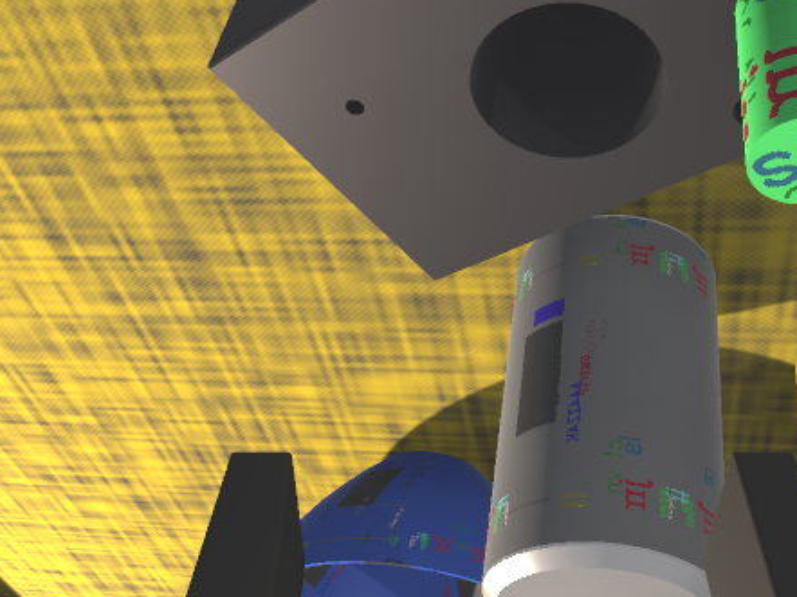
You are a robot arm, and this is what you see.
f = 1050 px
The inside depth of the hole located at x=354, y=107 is 0.4 centimeters.
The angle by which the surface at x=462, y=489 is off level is 54 degrees.
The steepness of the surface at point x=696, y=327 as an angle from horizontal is 90 degrees.
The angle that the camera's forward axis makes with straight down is 52 degrees.
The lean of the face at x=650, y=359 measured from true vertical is 0 degrees.
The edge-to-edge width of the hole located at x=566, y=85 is 3.8 centimeters.
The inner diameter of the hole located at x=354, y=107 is 0.4 centimeters.
